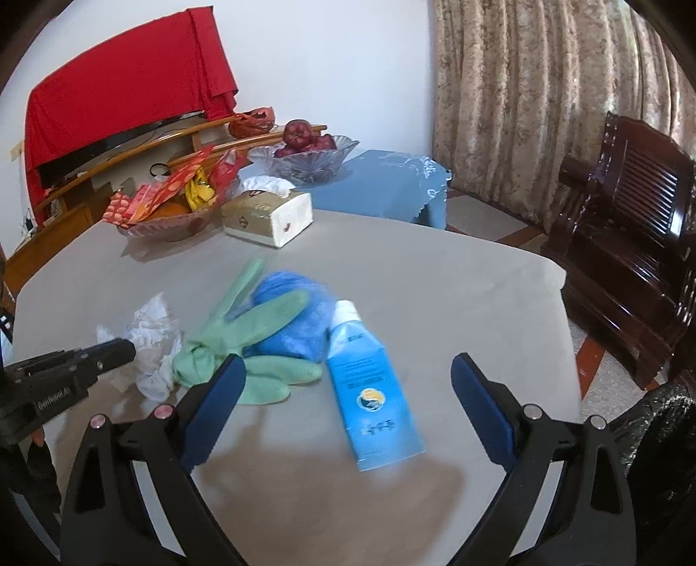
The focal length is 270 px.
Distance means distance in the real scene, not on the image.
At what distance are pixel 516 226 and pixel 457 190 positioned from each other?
67.8 cm

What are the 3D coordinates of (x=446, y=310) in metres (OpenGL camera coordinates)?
(0.095, -0.024, -0.251)

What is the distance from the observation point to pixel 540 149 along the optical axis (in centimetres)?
125.9

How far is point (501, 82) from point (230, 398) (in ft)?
7.173

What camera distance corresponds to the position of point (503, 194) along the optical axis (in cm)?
169.3

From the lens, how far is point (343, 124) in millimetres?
1710

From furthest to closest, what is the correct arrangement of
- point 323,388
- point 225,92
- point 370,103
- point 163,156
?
point 370,103
point 163,156
point 225,92
point 323,388

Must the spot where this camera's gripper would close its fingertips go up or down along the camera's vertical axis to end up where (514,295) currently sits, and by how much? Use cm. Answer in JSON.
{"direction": "up", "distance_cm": 2.5}

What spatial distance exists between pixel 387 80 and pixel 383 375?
224.2 cm

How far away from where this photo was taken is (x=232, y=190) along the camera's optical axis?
38.2cm

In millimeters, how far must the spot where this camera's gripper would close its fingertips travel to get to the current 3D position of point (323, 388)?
78

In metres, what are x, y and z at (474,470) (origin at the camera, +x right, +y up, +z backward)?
(0.083, -0.122, -0.131)

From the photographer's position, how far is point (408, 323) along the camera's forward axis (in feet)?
0.786

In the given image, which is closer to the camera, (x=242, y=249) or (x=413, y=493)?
(x=413, y=493)

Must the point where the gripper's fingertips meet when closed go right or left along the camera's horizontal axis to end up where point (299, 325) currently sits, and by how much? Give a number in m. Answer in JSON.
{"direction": "left", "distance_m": 0.039}

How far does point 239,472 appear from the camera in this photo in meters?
0.136

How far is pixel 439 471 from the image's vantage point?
0.441 ft

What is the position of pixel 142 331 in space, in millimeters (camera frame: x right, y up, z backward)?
(-183, -41, -181)

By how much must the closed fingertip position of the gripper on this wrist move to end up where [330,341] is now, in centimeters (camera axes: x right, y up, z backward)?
(-1.6, -0.8, -8.1)

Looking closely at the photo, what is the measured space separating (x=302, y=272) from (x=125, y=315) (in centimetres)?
24.9

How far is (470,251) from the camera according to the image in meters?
0.329

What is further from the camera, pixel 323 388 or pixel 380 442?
pixel 323 388

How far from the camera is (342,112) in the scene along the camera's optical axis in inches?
65.00

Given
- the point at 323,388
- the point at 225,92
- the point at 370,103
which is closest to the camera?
the point at 323,388

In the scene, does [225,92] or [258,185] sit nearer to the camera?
[258,185]

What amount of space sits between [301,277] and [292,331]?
5.0 cm

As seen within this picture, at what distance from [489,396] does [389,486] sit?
10.6cm
